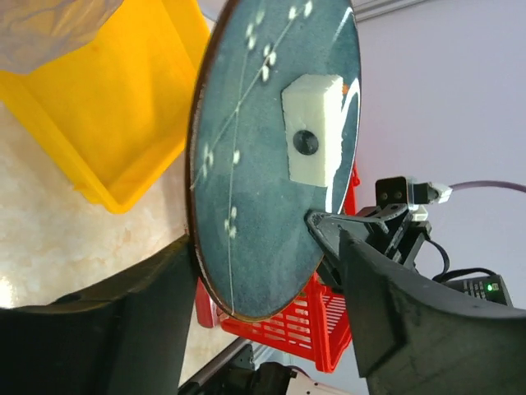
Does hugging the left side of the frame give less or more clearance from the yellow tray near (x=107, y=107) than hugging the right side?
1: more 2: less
2
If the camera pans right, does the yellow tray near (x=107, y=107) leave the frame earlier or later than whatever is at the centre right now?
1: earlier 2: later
1
